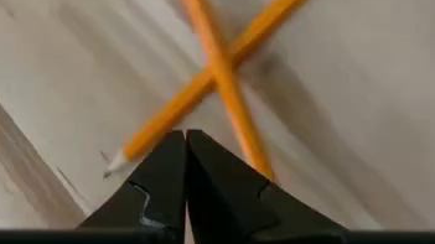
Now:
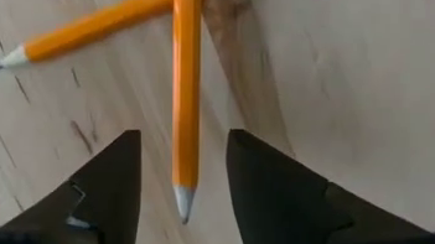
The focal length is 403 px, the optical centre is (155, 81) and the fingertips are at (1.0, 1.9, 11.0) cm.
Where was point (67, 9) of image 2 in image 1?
[142, 112]
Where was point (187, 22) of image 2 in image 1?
[230, 90]
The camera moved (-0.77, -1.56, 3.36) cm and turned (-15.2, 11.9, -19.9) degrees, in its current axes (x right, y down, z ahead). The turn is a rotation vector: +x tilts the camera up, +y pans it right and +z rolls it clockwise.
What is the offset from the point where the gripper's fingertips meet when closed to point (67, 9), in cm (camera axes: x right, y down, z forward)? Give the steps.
Same point in image 1: (142, 112)
Lens distortion: small
Corrected for the turn = (142, 112) rotated by (15.2, -11.9, 19.9) degrees = (65, -16)
Disparity in y = -16 - 9 = -25 px
Pixels from centre = -16 - 81 = -97 px
Depth = (focal length · move down - pixels from centre · move ahead) / disparity = (403 · (-1.56) - (-97) · 3.36) / (-25) = (-628.68 - (-325.92)) / (-25) = -302.76 / (-25) = 12.1 cm
Right of the camera = (x - centre x) · depth / focal length = (67 - 155) · 12.1 / 403 = -2.6 cm
Down from the camera = (y - centre y) · depth / focal length = (9 - 81) · 12.1 / 403 = -2.2 cm
From the fingertips = (right, down, depth) - fingertips = (-2.6, -2.2, 12.1) - (1.0, 1.9, 11.0) = (-3.6, -4.1, 1.1) cm
Between the fingers? no
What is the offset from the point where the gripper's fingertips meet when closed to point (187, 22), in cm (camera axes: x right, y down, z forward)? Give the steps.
Same point in image 1: (230, 90)
Lens distortion: small
Corrected for the turn = (230, 90) rotated by (15.2, -11.9, 19.9) degrees = (158, -5)
Disparity in x = 158 - 187 = -29 px
Pixels from centre = 158 - 155 = 3 px
Depth = (focal length · move right - pixels from centre · move ahead) / disparity = (403 · (-0.77) - 3 · 3.36) / (-29) = (-310.31 - 10.08) / (-29) = -320.39 / (-29) = 11.0 cm
Right of the camera = (x - centre x) · depth / focal length = (187 - 155) · 11.0 / 403 = 0.9 cm
Down from the camera = (y - centre y) · depth / focal length = (22 - 81) · 11.0 / 403 = -1.6 cm
From the fingertips = (right, down, depth) - fingertips = (0.9, -1.6, 11.0) - (1.0, 1.9, 11.0) = (-0.1, -3.5, 0.0) cm
Between the fingers? no
